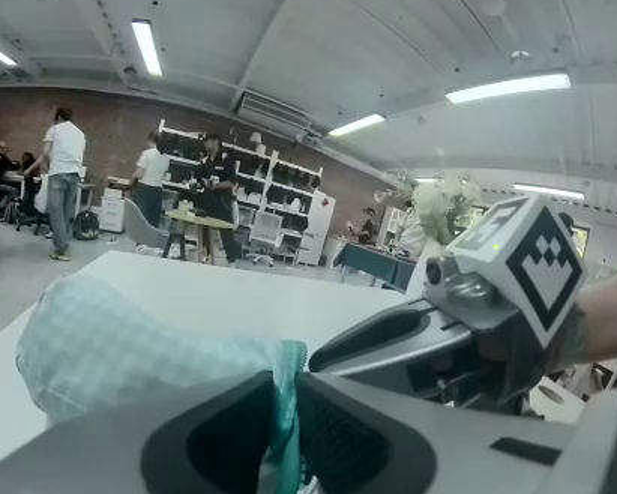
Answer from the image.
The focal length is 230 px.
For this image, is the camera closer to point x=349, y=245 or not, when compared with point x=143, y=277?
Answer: Nope.
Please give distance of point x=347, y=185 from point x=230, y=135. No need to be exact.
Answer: ~2.7 m.
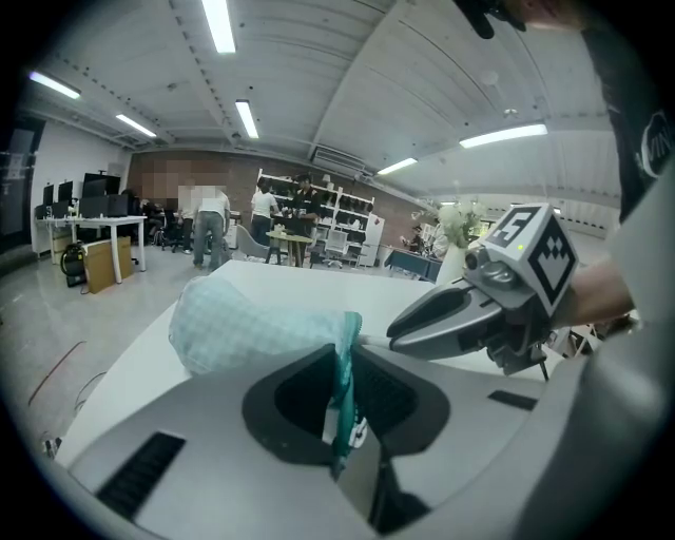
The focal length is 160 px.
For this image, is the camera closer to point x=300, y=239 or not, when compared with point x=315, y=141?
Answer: Yep.
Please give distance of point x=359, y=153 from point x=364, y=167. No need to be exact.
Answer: ~0.4 m.
